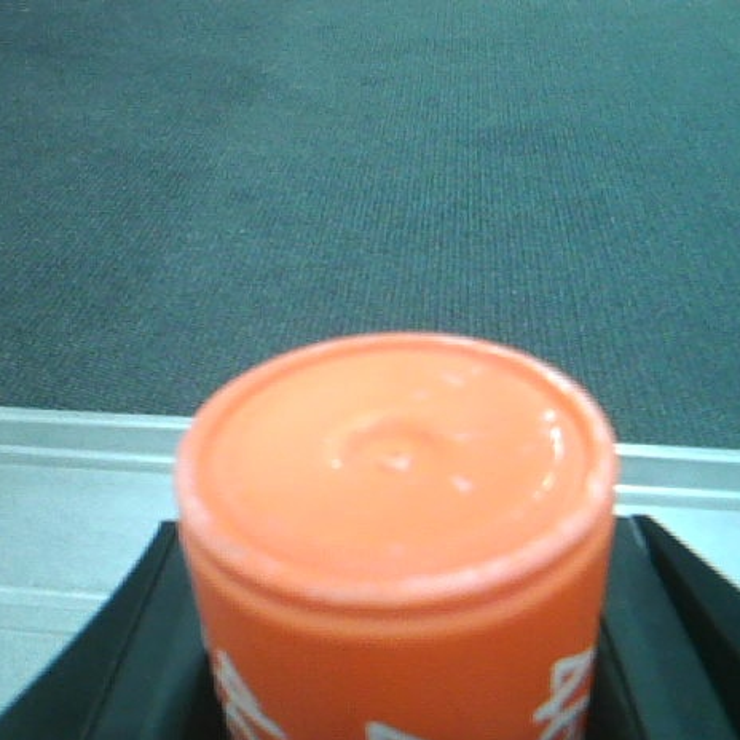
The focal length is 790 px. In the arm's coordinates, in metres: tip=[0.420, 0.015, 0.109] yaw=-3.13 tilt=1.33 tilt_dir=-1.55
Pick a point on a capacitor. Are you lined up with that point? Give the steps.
Capacitor: pixel (396, 480)
Going straight down, the gripper lands at: (397, 552)
Gap right in the picture ≈ 0.000 m
Gap up in the picture ≈ -0.026 m (measured parallel to the ground, though from here the point appears above the landing spot)
Picture right, in the arm's axes = (cos(yaw), sin(yaw)) = (cos(-3.13), sin(-3.13)) = (-1.000, -0.012)
Picture up, in the arm's axes = (-sin(yaw), cos(yaw)) = (0.012, -1.000)
Move = gap right · picture right + gap up · picture up = 0.000 · (-1.000, -0.012) + (-0.026) · (0.012, -1.000) = (0.000, 0.026) m
New position = tip + move = (0.420, 0.015) + (0.000, 0.026) = (0.420, 0.041) m
Distance to move = √(0.000² + 0.026²) = 0.026 m
Lined up (within 0.02 m)? 0.026 ≥ 0.02, so no
